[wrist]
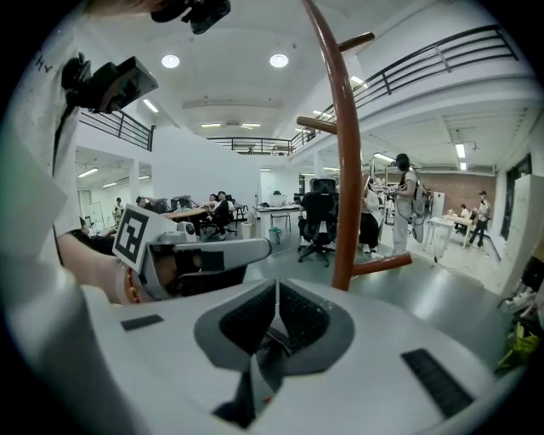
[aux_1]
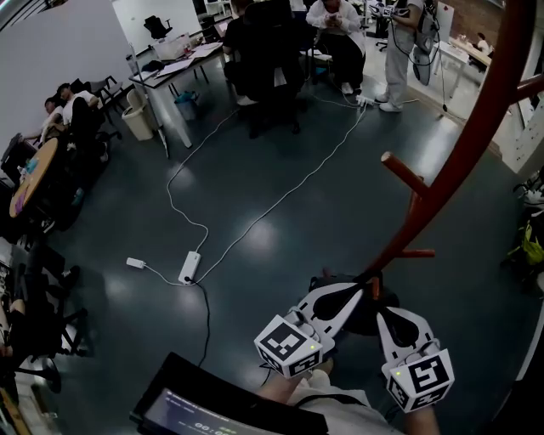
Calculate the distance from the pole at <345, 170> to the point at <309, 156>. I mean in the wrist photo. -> 5.10 meters
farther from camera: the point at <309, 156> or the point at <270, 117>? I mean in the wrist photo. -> The point at <270, 117>
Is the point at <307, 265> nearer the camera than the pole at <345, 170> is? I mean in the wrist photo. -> No
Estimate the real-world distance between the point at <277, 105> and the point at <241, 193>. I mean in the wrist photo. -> 5.62 meters
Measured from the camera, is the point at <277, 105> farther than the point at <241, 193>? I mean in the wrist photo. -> Yes
